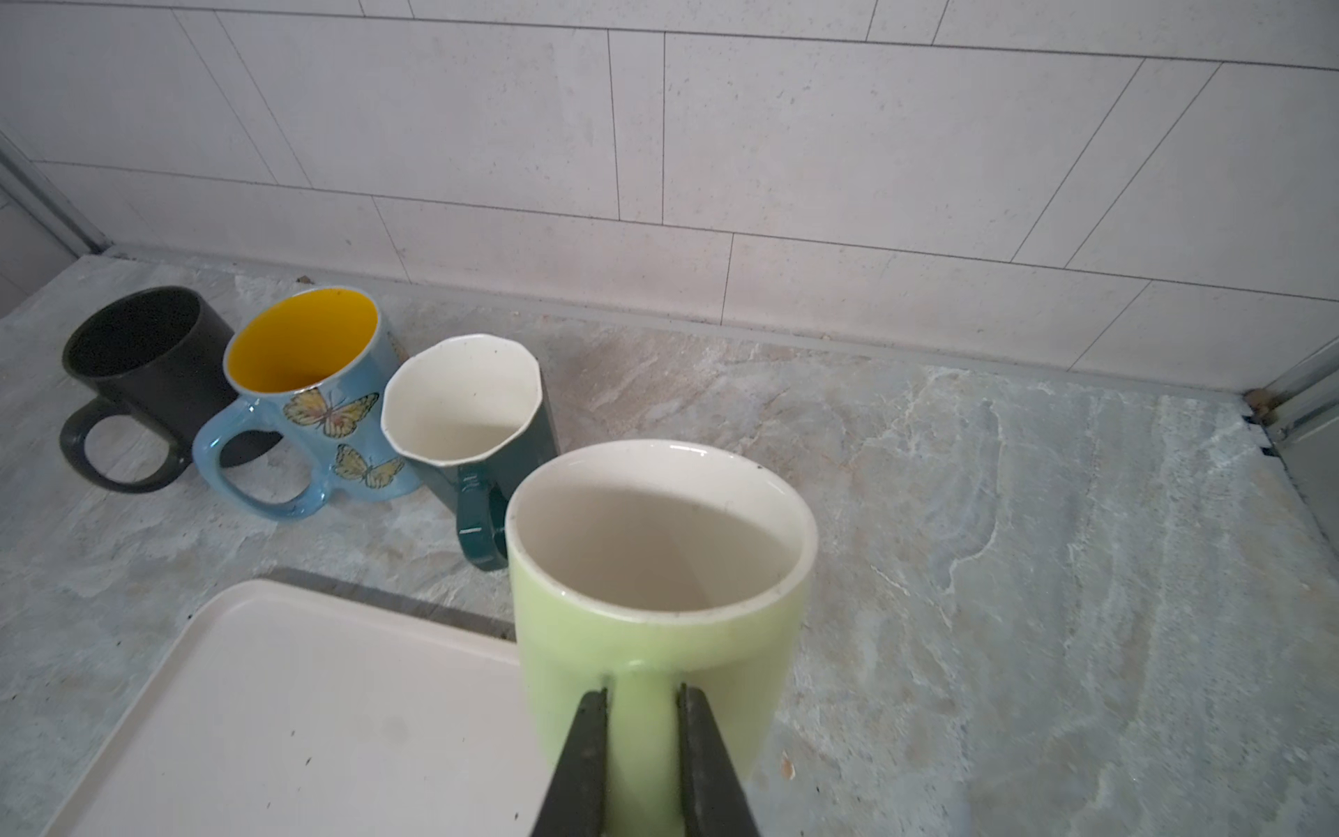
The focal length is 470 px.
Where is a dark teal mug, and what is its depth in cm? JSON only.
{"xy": [467, 423], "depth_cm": 28.6}
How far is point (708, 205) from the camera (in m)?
0.380
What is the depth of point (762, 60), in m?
0.300
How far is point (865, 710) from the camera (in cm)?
26.7
